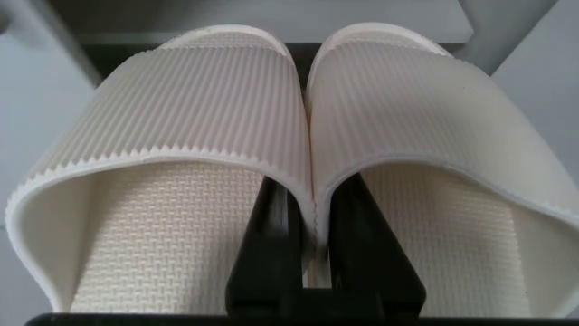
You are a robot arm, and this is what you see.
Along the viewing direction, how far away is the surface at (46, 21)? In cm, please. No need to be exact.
24
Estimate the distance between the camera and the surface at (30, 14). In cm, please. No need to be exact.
23
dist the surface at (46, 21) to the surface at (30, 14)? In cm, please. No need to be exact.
1
